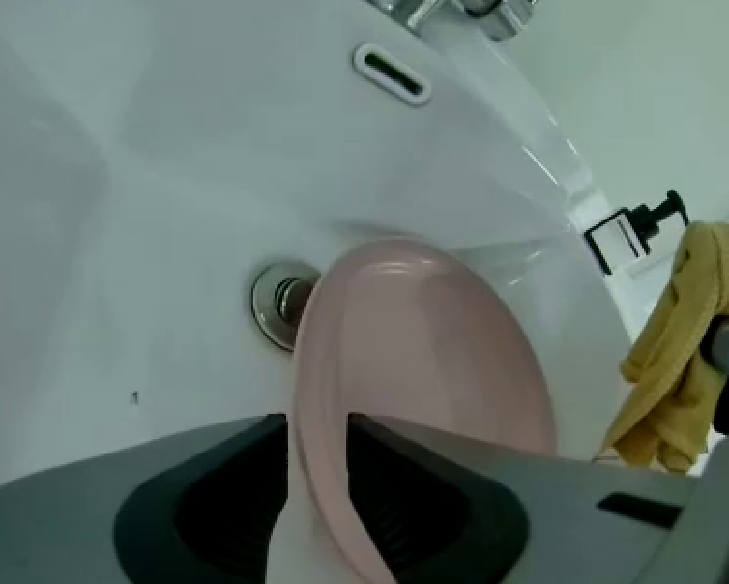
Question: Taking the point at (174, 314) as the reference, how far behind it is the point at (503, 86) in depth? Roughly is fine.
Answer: 11 centimetres

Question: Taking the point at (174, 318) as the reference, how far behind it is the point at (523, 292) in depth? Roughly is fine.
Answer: 20 centimetres

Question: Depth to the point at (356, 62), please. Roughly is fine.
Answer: 13 centimetres

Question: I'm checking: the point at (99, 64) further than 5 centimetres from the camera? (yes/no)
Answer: yes

